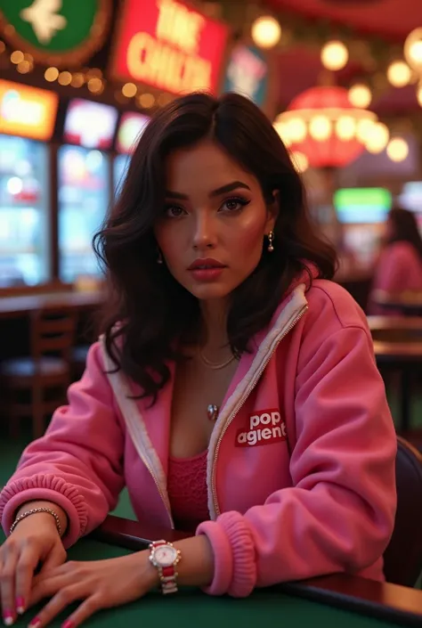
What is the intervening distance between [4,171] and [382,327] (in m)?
3.85

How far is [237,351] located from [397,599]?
506mm

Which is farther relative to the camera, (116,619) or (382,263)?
(382,263)

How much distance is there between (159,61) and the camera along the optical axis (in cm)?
587

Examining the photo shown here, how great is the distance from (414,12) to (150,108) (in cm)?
273

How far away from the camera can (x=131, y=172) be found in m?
1.22

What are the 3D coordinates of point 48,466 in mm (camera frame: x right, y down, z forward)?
(-264, 248, 1162)

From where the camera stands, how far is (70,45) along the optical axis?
5184 mm

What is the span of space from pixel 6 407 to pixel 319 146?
11.7 ft

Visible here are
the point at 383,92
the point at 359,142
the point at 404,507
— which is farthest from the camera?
the point at 383,92

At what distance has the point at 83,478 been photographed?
1185 mm

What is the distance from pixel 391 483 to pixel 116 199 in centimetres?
68

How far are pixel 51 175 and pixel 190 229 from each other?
209 inches

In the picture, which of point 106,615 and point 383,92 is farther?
point 383,92

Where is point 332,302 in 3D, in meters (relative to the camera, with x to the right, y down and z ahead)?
(0.20, -0.02, 1.15)

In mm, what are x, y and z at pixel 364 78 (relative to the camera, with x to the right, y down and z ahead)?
(1932, -2957, 8992)

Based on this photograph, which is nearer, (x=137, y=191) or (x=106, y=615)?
(x=106, y=615)

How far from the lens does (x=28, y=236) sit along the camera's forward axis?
6.35 meters

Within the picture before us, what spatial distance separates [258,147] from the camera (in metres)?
1.17

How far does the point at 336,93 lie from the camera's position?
20.4ft

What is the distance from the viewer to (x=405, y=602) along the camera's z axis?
2.68ft

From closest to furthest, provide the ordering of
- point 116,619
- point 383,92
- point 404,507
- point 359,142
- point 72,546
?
point 116,619 → point 72,546 → point 404,507 → point 359,142 → point 383,92

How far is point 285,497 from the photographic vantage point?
958 mm
